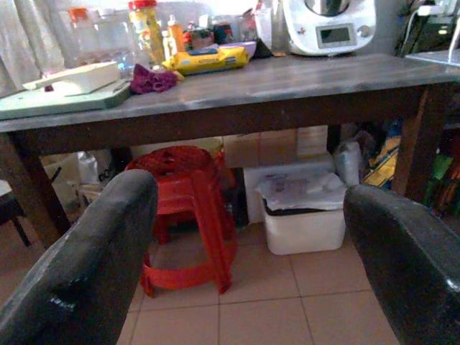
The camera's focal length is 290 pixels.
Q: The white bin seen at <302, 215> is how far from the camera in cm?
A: It's about 101.3 cm away.
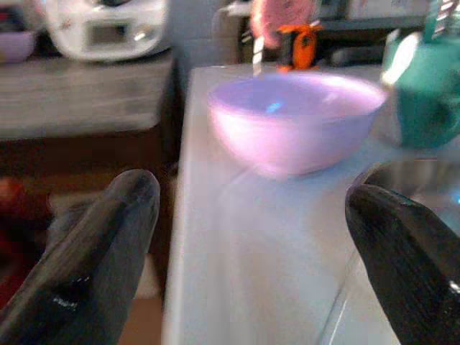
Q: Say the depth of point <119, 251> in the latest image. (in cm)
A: About 6.7 cm from the camera.
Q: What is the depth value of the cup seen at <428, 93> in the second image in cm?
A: 24.6 cm.
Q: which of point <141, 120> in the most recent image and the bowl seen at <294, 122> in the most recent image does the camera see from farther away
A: Point <141, 120> in the most recent image lies farther out.
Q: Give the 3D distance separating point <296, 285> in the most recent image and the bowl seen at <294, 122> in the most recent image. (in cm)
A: Approximately 9.6 cm.
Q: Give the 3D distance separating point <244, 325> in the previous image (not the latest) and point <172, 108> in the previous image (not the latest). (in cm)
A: Approximately 70.4 cm.
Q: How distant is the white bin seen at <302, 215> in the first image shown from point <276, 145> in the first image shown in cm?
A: My estimate is 30.8 cm.
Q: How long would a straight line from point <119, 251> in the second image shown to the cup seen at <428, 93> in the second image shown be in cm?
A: Around 27.8 cm.
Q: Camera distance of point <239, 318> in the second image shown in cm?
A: It's roughly 14.2 cm from the lens.
